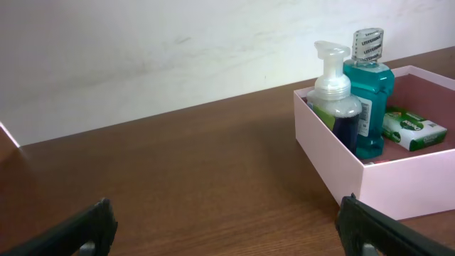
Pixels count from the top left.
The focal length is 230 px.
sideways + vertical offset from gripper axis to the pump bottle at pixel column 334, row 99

It's 5.2 inches right and 0.8 inches down.

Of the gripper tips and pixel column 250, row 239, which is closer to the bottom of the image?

Pixel column 250, row 239 is nearer the bottom of the image than the gripper tips.

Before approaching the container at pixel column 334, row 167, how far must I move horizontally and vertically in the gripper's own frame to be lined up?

Shift 4.9 inches right and 3.4 inches down.

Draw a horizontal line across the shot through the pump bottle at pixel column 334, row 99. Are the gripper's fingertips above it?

No.

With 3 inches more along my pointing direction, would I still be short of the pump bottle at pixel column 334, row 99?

yes

